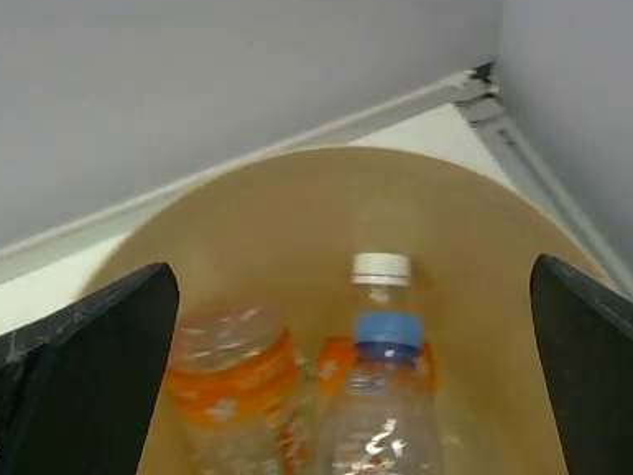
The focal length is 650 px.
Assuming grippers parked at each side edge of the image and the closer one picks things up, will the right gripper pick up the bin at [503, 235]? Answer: yes
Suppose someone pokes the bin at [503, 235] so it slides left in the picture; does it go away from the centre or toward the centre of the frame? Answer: toward the centre
